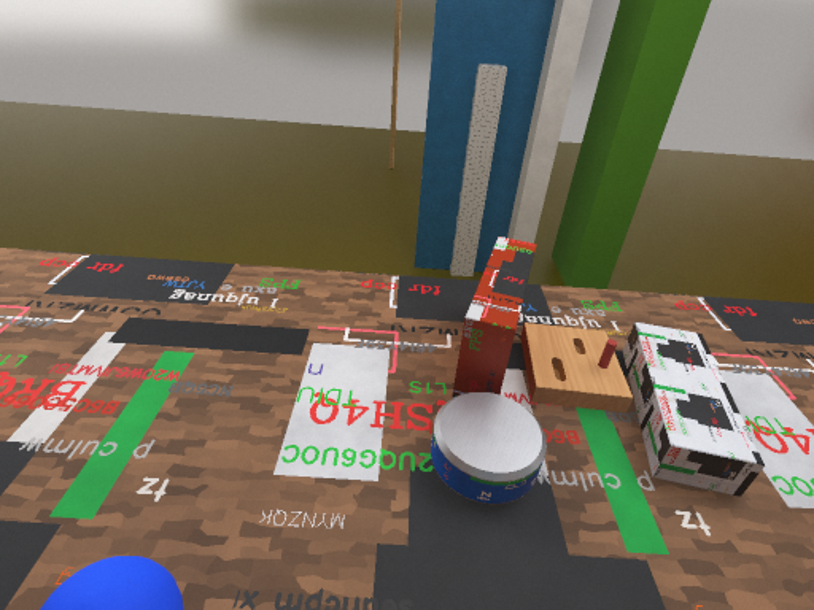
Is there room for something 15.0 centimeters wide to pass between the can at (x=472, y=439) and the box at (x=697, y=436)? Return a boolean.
False

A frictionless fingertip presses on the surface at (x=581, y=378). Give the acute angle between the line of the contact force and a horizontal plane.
Roughly 90 deg.

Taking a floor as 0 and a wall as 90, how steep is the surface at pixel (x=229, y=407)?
Roughly 0 deg.

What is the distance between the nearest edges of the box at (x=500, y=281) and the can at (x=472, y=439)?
Roughly 1.1 centimeters.

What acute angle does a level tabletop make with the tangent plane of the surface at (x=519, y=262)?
Roughly 0 deg.

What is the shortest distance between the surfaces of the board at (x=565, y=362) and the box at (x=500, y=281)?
Roughly 0.7 centimeters.

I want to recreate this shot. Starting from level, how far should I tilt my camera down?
Roughly 35 deg.

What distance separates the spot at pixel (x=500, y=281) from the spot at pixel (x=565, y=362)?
Roughly 10.4 centimeters.

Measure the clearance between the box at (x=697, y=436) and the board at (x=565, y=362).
Roughly 1.0 centimeters.

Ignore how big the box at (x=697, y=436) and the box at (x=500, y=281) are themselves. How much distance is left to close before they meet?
Roughly 11.2 centimeters.

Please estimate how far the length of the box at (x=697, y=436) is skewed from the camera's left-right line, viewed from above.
Roughly 77 deg.

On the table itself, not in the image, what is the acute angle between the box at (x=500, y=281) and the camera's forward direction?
Roughly 16 deg.

